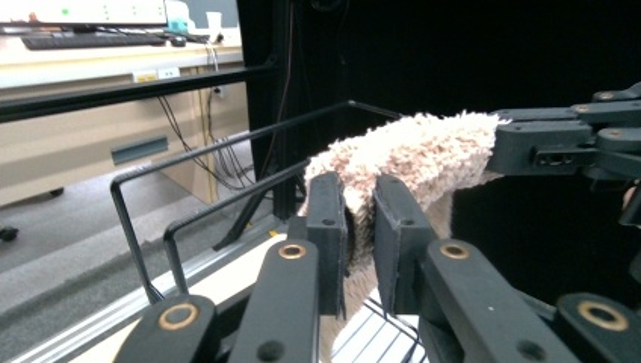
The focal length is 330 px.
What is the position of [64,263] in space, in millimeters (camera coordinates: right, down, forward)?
(-983, 315, 1245)

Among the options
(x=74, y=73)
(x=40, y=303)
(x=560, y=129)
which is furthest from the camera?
(x=40, y=303)

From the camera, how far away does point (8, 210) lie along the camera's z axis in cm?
149.7

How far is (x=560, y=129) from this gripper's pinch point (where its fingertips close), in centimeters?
9.8

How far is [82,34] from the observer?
1274mm

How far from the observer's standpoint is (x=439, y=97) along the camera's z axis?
1.049 m

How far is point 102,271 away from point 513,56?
1546 millimetres

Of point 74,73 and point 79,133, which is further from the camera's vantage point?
point 79,133

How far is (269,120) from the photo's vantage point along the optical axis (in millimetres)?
1338

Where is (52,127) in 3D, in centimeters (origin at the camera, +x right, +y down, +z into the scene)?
(-86.4, -17.3, 104.5)

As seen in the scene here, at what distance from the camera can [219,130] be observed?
1526 mm

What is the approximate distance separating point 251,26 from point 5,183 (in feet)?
3.027

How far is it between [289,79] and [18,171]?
0.924 m

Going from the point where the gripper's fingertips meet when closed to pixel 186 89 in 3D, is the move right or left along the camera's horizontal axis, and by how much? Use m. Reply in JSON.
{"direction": "left", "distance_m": 0.406}

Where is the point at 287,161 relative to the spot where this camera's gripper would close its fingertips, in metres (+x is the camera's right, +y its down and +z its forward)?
(-0.149, -0.095, 1.276)

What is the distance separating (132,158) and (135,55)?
38.6cm

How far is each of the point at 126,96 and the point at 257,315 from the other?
3.179 feet

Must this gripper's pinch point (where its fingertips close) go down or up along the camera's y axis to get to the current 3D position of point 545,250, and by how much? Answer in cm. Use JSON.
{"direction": "down", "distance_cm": 19.8}

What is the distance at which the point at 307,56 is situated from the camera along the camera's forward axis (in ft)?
4.064

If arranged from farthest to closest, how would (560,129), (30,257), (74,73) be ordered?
1. (30,257)
2. (74,73)
3. (560,129)

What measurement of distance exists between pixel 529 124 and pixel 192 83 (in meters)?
0.995

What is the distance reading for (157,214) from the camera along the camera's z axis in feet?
5.078

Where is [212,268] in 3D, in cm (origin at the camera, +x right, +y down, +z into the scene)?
(-42.1, 33.6, 126.8)

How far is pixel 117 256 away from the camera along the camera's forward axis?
4.261 feet

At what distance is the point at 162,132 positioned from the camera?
4.361 ft

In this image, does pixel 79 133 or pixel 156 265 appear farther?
pixel 156 265

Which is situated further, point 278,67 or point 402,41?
point 278,67
